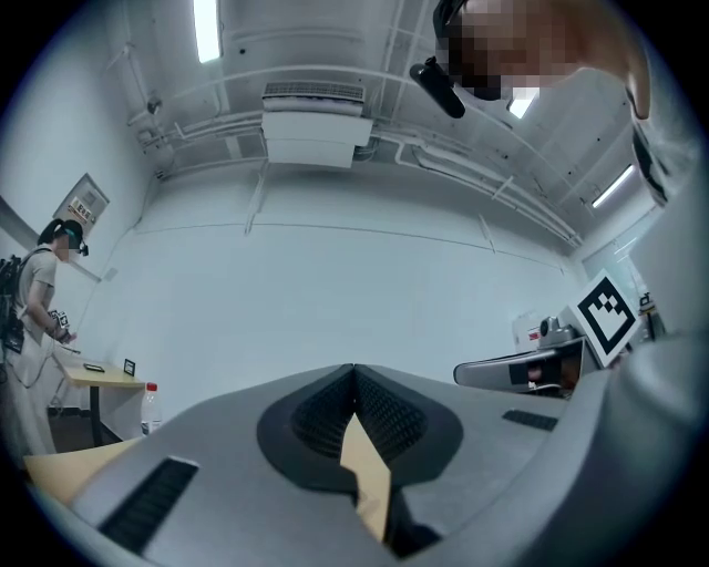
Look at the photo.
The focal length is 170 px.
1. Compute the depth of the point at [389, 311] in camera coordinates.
About 119.2 centimetres.
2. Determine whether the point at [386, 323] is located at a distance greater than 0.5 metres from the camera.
Yes.
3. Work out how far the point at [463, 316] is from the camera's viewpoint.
About 127.1 centimetres.
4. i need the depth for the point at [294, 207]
About 151.8 centimetres.
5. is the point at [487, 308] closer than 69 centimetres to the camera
No.
